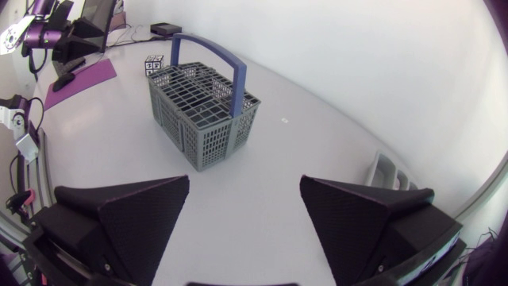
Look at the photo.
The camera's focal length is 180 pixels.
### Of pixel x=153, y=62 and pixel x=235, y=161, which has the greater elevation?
pixel x=153, y=62

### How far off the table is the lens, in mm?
308

